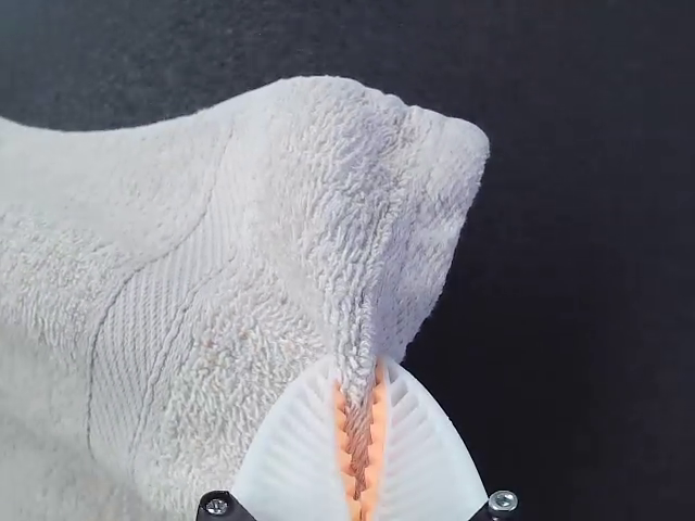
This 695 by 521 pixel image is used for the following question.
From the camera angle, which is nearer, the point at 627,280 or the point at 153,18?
the point at 627,280

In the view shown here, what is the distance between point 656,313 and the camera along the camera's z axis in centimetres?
18.2

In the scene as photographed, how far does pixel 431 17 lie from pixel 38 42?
0.25 m

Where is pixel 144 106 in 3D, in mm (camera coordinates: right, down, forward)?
(-101, -80, 261)

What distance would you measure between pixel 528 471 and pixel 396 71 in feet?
0.54

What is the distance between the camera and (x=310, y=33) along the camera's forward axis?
0.842 ft

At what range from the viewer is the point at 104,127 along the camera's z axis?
0.26 meters

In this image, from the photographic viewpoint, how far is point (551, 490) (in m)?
0.17

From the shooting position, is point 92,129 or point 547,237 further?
point 92,129

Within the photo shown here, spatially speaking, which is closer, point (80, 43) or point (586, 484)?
point (586, 484)

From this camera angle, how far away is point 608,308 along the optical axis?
186 mm

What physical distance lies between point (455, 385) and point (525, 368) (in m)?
0.02

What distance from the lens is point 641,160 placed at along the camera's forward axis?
0.20 metres

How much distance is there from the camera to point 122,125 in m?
0.26

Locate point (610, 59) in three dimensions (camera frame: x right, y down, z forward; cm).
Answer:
(11.1, -9.3, 22.2)

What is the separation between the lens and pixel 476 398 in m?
0.18

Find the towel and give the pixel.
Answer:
(316, 185)

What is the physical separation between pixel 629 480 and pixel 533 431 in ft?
0.13
